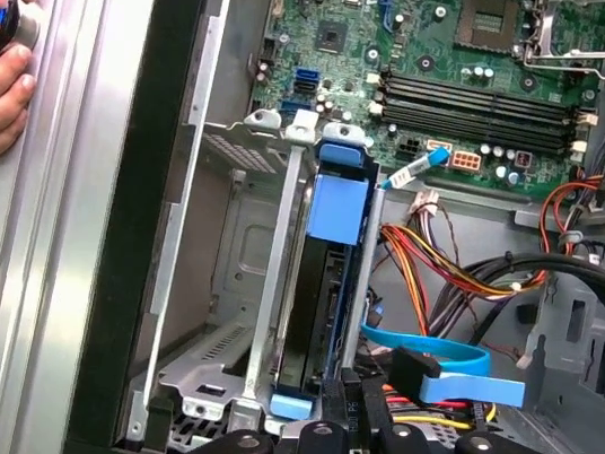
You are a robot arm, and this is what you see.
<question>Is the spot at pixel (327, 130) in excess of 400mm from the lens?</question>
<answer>Nope.</answer>
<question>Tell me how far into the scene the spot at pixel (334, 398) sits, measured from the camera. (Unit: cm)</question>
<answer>Estimated at 14.1cm.</answer>
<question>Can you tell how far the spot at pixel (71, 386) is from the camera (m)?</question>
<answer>I'd say 0.358m.</answer>
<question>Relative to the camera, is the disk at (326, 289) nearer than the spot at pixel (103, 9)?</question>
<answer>Yep.</answer>
